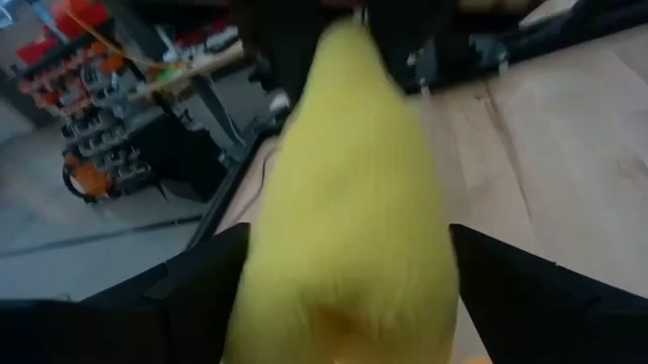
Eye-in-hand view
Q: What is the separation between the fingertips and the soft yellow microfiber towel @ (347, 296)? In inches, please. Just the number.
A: 1.9
